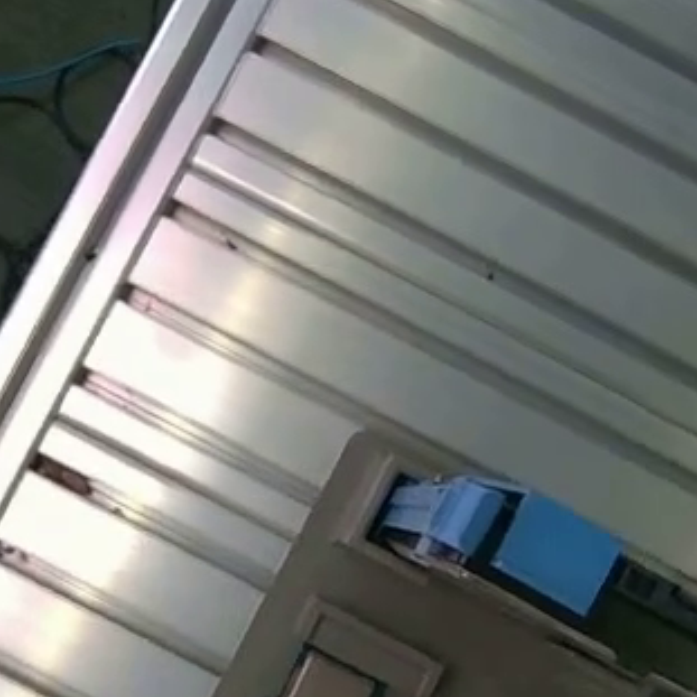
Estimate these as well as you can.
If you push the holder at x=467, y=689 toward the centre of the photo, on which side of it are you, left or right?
right
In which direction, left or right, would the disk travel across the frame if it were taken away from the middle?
right
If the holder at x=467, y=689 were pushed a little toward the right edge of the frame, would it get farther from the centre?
yes
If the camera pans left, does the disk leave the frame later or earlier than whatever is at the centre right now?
earlier
